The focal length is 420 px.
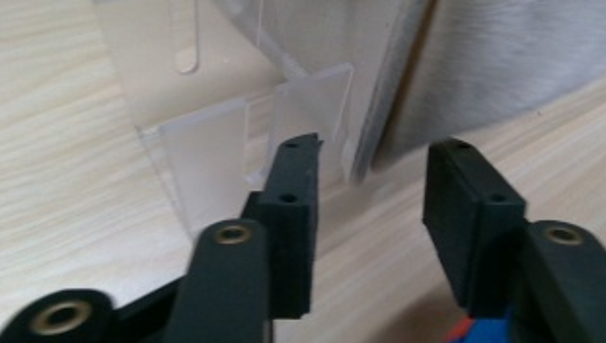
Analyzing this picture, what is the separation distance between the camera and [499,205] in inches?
3.03

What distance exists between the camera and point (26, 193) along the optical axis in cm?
18.0

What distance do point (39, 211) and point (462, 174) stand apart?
0.163 meters

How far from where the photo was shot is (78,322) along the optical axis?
0.200 feet

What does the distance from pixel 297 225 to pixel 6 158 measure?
0.535 feet

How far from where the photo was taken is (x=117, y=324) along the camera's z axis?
0.212 ft

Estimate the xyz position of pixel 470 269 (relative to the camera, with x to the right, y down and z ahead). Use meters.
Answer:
(0.034, 0.020, 0.083)

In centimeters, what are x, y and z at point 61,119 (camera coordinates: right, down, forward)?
(-10.9, -2.4, 20.4)

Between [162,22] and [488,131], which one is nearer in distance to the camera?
[162,22]

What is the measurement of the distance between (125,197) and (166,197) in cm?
1.6

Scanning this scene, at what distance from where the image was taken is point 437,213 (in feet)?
0.339

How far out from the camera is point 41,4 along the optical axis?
0.252m

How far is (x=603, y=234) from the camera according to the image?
0.617ft

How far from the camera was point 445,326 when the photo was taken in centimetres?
15.8

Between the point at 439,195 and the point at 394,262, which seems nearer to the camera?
the point at 439,195

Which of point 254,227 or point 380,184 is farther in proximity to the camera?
point 380,184

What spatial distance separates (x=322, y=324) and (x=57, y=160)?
13.2 cm
